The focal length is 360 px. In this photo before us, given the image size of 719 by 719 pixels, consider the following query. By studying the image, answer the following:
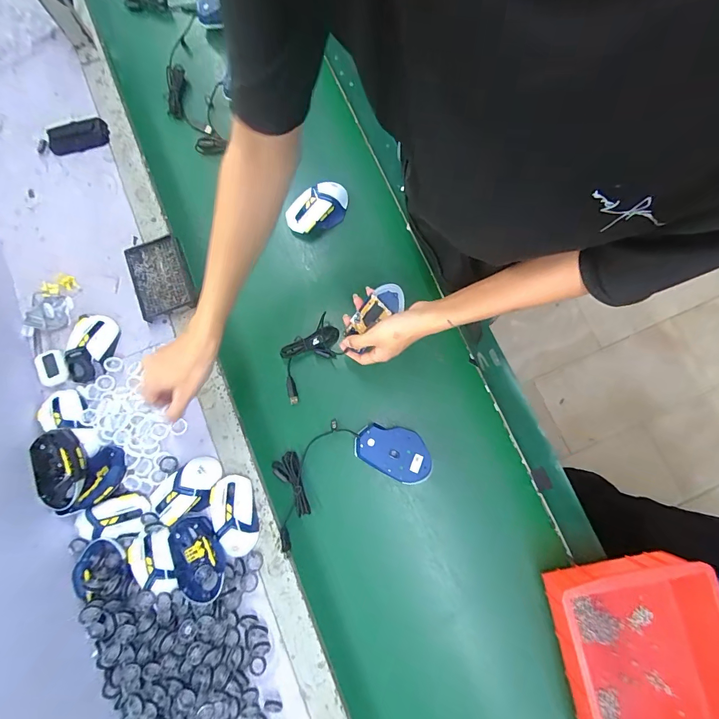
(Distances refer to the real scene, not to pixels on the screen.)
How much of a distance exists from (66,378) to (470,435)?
683mm

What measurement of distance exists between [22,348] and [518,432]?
3.221 feet

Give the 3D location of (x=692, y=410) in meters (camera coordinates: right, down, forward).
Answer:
(1.223, 0.187, 1.331)

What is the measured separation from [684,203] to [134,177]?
810 mm

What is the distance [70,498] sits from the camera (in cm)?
53.5

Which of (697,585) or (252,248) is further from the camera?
(697,585)

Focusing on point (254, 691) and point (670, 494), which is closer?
point (254, 691)

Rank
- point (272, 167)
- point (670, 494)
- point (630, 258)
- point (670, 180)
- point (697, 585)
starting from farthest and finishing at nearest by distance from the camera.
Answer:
point (670, 494) > point (697, 585) > point (272, 167) > point (630, 258) > point (670, 180)

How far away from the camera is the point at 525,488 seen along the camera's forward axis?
0.58 m

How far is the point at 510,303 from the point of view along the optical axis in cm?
41.8

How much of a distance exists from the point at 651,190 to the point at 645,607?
2.030 feet

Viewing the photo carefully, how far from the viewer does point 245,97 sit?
341 mm

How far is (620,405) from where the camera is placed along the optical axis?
1268 mm

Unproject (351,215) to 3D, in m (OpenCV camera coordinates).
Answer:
(-0.014, -0.267, 0.670)

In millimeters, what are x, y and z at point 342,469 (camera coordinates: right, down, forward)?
(-27, 177, 580)

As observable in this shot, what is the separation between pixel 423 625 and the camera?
55.9 centimetres

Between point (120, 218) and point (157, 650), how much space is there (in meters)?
0.70

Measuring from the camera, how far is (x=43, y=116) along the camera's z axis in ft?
2.28

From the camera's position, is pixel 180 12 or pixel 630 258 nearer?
pixel 630 258

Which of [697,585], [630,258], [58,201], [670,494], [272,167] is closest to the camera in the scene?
[630,258]

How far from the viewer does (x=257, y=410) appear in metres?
0.58

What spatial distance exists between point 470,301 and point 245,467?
1.414 feet

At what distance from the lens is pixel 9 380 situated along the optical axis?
2.410ft
